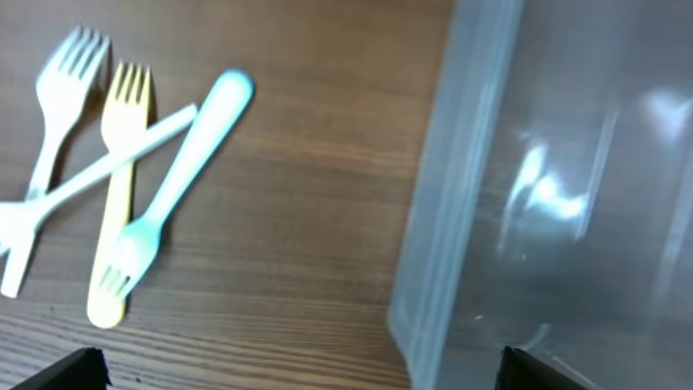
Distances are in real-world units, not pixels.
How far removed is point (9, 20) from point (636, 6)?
38.3 cm

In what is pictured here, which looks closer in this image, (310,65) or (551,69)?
(310,65)

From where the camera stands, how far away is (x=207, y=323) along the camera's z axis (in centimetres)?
28.1

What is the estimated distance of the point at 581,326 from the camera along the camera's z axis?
31.5cm

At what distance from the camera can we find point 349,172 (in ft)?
0.949

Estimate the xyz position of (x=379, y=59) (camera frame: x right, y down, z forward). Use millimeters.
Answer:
(19, -82, 289)

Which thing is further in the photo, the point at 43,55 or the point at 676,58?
the point at 676,58

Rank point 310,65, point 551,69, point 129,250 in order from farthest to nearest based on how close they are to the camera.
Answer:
point 551,69 > point 310,65 > point 129,250

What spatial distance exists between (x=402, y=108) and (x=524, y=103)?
0.255 feet

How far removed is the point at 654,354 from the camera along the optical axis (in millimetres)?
323

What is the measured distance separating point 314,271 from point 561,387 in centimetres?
22.1

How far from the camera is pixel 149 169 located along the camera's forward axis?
10.73 inches

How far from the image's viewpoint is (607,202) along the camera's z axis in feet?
1.027

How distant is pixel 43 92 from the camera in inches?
9.94

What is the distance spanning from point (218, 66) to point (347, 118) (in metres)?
0.084

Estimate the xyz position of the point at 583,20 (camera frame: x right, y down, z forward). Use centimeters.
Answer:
(14.6, -10.8, 30.5)

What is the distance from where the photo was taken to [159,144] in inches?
10.74

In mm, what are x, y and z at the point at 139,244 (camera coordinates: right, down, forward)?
(-122, 29, 263)

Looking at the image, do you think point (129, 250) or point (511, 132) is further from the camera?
point (511, 132)

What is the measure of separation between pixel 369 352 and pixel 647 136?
224mm

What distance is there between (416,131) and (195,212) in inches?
5.70

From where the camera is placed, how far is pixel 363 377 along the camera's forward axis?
29.7 centimetres

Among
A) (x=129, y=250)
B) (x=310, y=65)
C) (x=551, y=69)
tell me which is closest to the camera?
(x=129, y=250)
